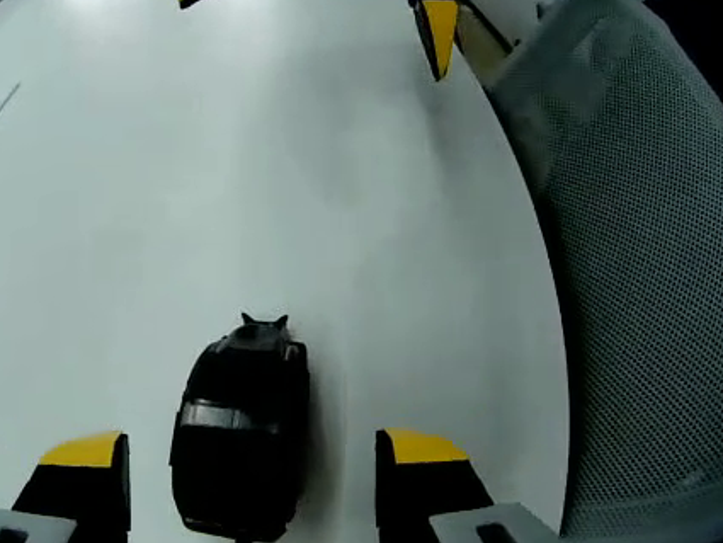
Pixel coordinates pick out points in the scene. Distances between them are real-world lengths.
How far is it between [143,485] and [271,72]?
34.9cm

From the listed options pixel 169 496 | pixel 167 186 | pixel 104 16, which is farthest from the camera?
pixel 104 16

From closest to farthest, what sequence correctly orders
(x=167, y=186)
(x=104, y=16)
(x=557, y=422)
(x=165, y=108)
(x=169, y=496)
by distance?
(x=169, y=496)
(x=557, y=422)
(x=167, y=186)
(x=165, y=108)
(x=104, y=16)

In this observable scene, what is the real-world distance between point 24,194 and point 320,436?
0.304 meters

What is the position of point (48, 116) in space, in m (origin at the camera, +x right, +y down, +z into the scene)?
(-0.315, -0.167, 0.244)

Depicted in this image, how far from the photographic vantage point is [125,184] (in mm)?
221

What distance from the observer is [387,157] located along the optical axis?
269 mm

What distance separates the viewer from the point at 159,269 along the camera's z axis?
0.652ft

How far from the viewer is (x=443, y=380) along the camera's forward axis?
0.662 ft

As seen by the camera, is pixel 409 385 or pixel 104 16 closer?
pixel 409 385

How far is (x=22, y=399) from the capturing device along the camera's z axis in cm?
14.1

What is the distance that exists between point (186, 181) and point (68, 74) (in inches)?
11.15

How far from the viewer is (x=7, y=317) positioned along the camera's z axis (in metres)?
0.159

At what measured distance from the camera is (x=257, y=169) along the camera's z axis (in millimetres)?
245

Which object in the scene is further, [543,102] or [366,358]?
[543,102]

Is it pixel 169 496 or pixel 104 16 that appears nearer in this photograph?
pixel 169 496

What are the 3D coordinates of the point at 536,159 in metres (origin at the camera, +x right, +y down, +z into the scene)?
(0.169, -0.099, 0.299)

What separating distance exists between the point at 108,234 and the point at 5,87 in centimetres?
38.4

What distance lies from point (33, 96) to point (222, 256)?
1.182 ft

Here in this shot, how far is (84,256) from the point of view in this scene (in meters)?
0.192

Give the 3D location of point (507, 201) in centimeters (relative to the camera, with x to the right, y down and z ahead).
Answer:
(12.0, -5.3, 27.1)

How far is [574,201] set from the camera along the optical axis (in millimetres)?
262

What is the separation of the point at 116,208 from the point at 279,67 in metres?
0.208
